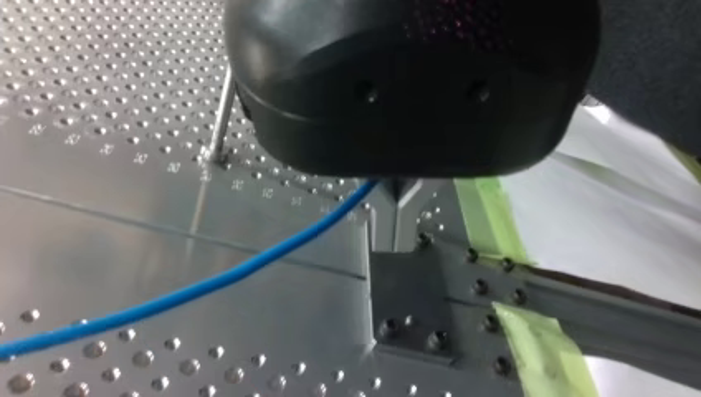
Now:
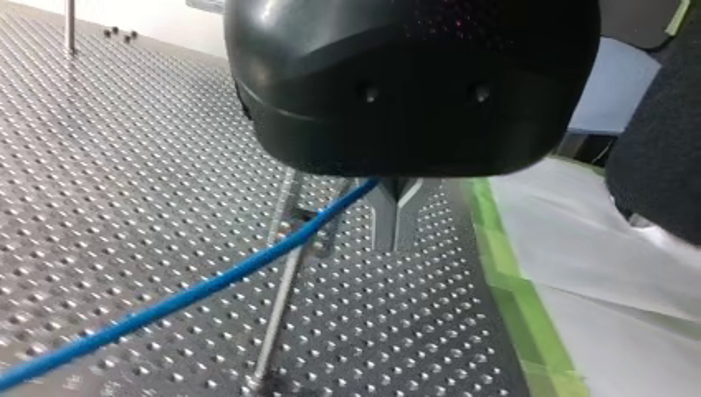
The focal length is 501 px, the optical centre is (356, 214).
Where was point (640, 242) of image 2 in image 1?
[589, 118]
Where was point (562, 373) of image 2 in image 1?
[488, 189]
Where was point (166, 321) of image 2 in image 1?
[121, 99]
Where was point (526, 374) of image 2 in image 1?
[455, 185]
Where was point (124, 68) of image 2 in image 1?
out of view
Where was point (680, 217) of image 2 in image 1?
[626, 97]
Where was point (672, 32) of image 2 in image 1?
out of view
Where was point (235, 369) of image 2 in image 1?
[187, 142]
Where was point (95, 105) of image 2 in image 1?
out of view
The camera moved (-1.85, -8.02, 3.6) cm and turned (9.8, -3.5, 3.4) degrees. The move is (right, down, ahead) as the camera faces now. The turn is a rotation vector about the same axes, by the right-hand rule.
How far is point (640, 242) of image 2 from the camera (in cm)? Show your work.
In image 1: (589, 118)
Lens distortion: small
Without the rotation = (589, 118) rotated by (-9.8, 3.5, -3.4) degrees = (618, 189)
Disparity in y = 189 - 242 = -53 px
Pixels from centre = 189 - 214 = -25 px
Depth = (focal length * move down - pixels from centre * move ahead) / disparity = (501 * (-8.02) - (-25) * 3.6) / (-53) = (-4018.02 - (-90)) / (-53) = -3928.02 / (-53) = 74.1 cm
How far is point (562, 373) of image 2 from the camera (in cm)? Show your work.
In image 1: (488, 189)
Lens distortion: small
Without the rotation = (488, 189) rotated by (-9.8, 3.5, -3.4) degrees = (523, 266)
Disparity in y = 266 - 373 = -107 px
Pixels from centre = 266 - 214 = 52 px
Depth = (focal length * move down - pixels from centre * move ahead) / disparity = (501 * (-8.02) - 52 * 3.6) / (-107) = (-4018.02 - 187.2) / (-107) = -4205.22 / (-107) = 39.3 cm
